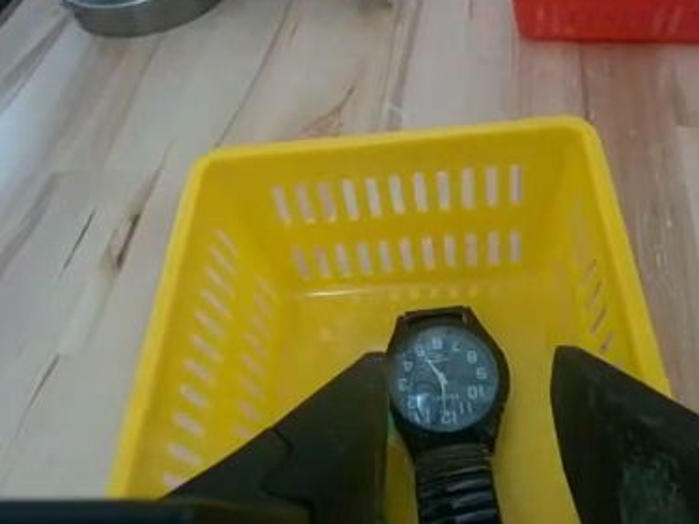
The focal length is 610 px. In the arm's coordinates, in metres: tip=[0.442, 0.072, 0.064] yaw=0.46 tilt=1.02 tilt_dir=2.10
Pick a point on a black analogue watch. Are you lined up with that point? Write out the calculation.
Black analogue watch: at (448, 385)
Going straight down, the gripper lands at: (489, 472)
Offset right in the picture ≈ -0.010 m
Offset up in the picture ≈ 0.025 m
Picture right, in the arm's axes = (cos(yaw), sin(yaw)) = (cos(0.46), sin(0.46)) = (0.896, 0.444)
Picture up, in the arm's axes = (-sin(yaw), cos(yaw)) = (-0.444, 0.896)
Move = offset right * picture right + offset up * picture up = -0.010 * (0.896, 0.444) + 0.025 * (-0.444, 0.896) = (-0.020, 0.018) m
Target = tip + move = (0.442, 0.072) + (-0.020, 0.018) = (0.422, 0.090) m
Length of the move = sqrt((-0.020)^2 + 0.018^2) = 0.027 m
Lined up (within 0.02 m)? 0.027 >= 0.02, so no
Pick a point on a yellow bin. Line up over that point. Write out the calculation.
Yellow bin: at (248, 228)
Going straight down, the gripper lands at: (489, 472)
Offset right in the picture ≈ -0.069 m
Offset up in the picture ≈ 0.073 m
Picture right, in the arm's axes = (cos(yaw), sin(yaw)) = (cos(0.46), sin(0.46)) = (0.896, 0.444)
Picture up, in the arm's axes = (-sin(yaw), cos(yaw)) = (-0.444, 0.896)
Move = offset right * picture right + offset up * picture up = -0.069 * (0.896, 0.444) + 0.073 * (-0.444, 0.896) = (-0.094, 0.035) m
Target = tip + move = (0.442, 0.072) + (-0.094, 0.035) = (0.348, 0.107) m
Length of the move = sqrt((-0.094)^2 + 0.035^2) = 0.100 m
Already lined up (within 0.02 m)? 0.100 >= 0.02, so no
